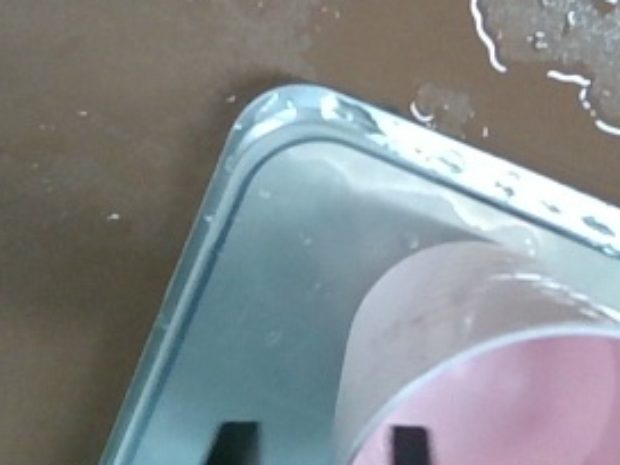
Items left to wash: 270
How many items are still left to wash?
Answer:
There are 270 items left to wash.
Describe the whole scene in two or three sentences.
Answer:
A rounded container, white outside and pink inside, lies on its side on a pale blue-grey tray. The tray rests on a brown surface with water spilled on it. Two dark gripper tips show at the bottom edge of the view.
Hey, which is nearer the camera, the cup located at (600, 463) or the spot at (254, 438)?
Answer:
The spot at (254, 438) is closest.
Which one is closer up, the spot at (233, 258) or the spot at (119, 400)?
Answer:
It's the spot at (233, 258).
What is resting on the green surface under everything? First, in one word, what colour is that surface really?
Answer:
Brown
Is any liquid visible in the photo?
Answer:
Yes, there are puddles and drops of water in view.
Judging from the image, how far is the spot at (600, 340) from the cup located at (600, 463)? [mm]
Answer:
Approximately 30mm.
